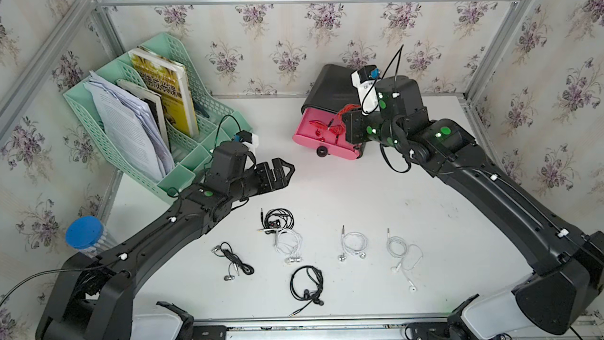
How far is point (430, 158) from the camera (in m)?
0.523
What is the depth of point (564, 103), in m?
0.869
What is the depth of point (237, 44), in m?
1.107
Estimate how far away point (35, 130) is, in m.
0.781
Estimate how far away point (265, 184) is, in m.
0.747
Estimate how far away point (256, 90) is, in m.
1.252
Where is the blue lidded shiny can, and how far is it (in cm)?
(82, 230), 71.6 cm
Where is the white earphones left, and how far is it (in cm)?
(288, 242), 89.7 cm
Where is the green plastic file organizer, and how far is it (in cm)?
(216, 131), 102.7 cm
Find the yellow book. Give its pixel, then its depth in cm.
(167, 78), 93.3 cm
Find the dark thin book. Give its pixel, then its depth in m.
(152, 99), 0.930 m
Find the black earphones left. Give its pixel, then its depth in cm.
(225, 249), 87.8 cm
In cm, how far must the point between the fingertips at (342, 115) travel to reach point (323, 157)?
18.6
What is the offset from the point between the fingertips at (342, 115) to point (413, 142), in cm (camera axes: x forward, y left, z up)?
-22.9, -7.8, -5.2
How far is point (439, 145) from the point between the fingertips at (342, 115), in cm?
28.2
